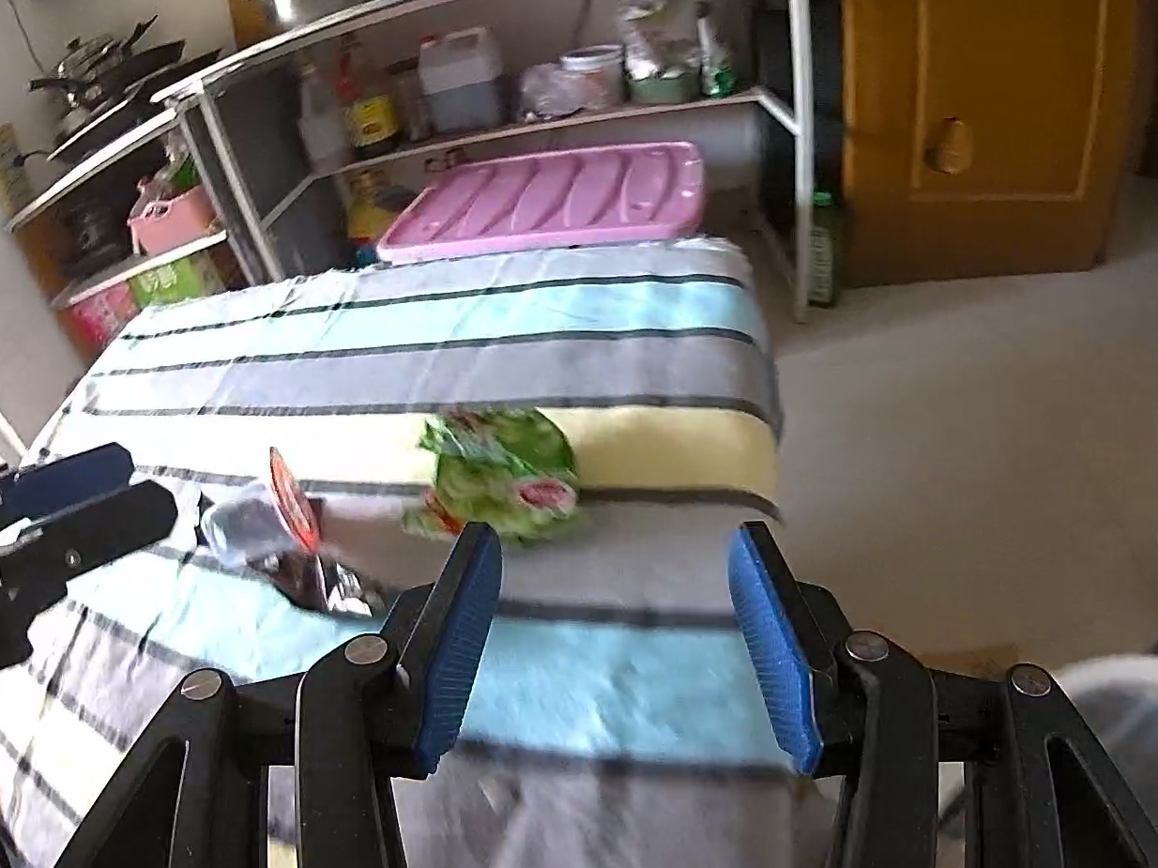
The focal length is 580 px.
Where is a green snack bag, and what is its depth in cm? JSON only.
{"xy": [507, 468], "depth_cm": 19.8}
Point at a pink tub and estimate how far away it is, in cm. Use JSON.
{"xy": [621, 193], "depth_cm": 88.0}
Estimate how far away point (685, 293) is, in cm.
31.4
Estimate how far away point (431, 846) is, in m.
0.127
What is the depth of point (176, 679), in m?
0.171
